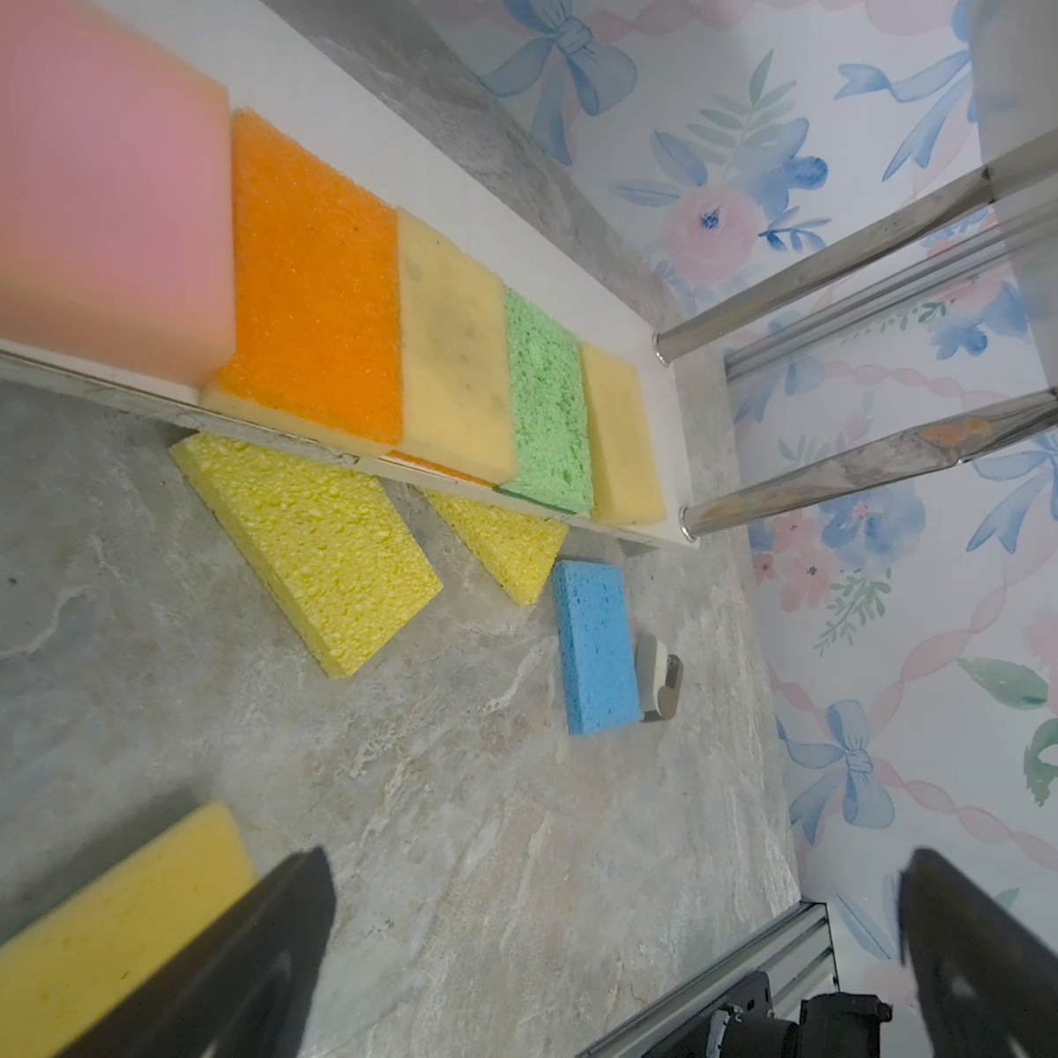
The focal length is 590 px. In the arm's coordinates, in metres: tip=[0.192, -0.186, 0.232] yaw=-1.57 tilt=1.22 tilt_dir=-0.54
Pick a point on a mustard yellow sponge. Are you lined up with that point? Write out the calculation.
Mustard yellow sponge: at (55, 935)
Spot straight below the gripper: (124, 865)
Error right in the picture ≈ -0.013 m
Error up in the picture ≈ -0.018 m
Picture right, in the arm's axes = (cos(yaw), sin(yaw)) = (cos(-1.57), sin(-1.57)) = (0.001, -1.000)
Picture up, in the arm's axes = (-sin(yaw), cos(yaw)) = (1.000, 0.001)
Move = error right * picture right + error up * picture up = -0.013 * (0.001, -1.000) + (-0.018) * (1.000, 0.001) = (-0.018, 0.013) m
Goal = tip + move = (0.192, -0.186) + (-0.018, 0.013) = (0.174, -0.173) m
Distance to move = sqrt((-0.018)^2 + 0.013^2) = 0.022 m
Lined up (within 0.02 m)? 0.022 >= 0.02, so no
